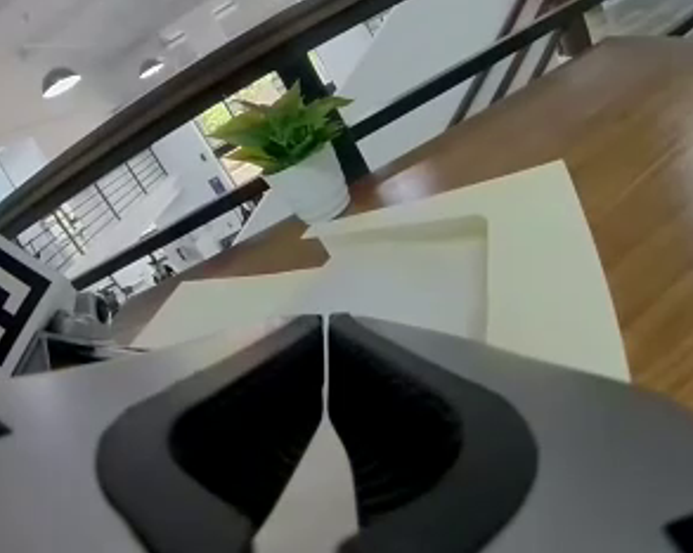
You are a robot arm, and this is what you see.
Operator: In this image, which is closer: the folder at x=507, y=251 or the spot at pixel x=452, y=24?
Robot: The folder at x=507, y=251.
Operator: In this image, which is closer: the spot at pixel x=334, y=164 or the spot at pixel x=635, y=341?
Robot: The spot at pixel x=635, y=341.
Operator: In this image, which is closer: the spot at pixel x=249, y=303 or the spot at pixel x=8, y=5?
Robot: The spot at pixel x=249, y=303.
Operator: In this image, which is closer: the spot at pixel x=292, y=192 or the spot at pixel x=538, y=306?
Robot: The spot at pixel x=538, y=306.
